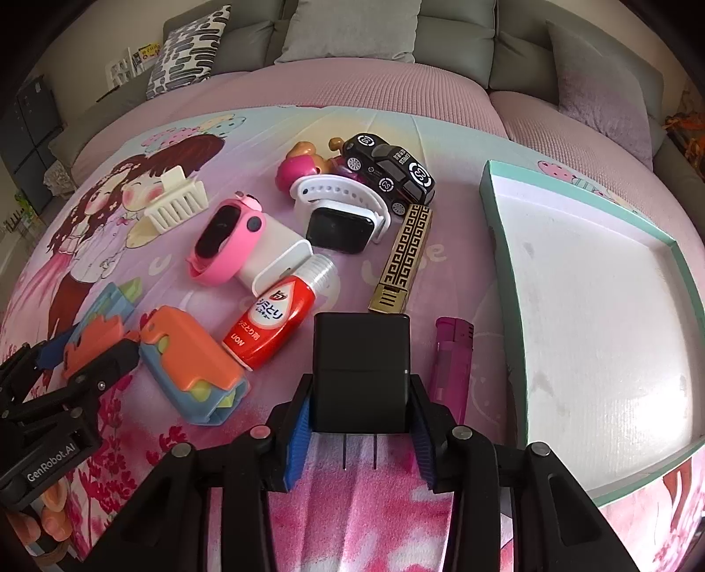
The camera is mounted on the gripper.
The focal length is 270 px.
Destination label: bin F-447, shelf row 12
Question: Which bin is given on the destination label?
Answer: Bin F-447

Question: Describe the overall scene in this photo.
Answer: Robot grippers reach over a table covered with a colourful illustrated cloth, where small items such as watches, a toy car and a red bottle are gathered. An empty white tray with a green rim sits on the right. A grey sofa with pink covers and several cushions is in the background.

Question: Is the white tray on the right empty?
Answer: Yes, there are no objects in the tray.

Question: whats closer to the camera the white watch at (339, 216) or the magenta lighter at (454, 365)
Answer: the magenta lighter

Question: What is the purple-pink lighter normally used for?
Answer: It is used to make a small flame for lighting things.

